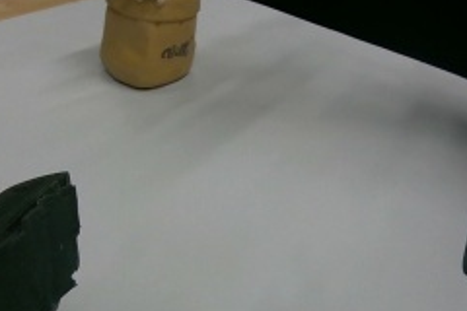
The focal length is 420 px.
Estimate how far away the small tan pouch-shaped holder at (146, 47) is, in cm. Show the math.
Real size ≈ 7.4 cm
Edge pixels: (105, 25), (194, 35)
Size in pixels = √((194 − 105)² + (35 − 25)²) = 90 px
Depth = focal length × real size / size in pixels = 420 × 7.4 / 90 = 34.5 cm
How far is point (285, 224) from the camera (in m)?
0.271
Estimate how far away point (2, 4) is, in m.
0.501
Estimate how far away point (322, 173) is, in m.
0.319
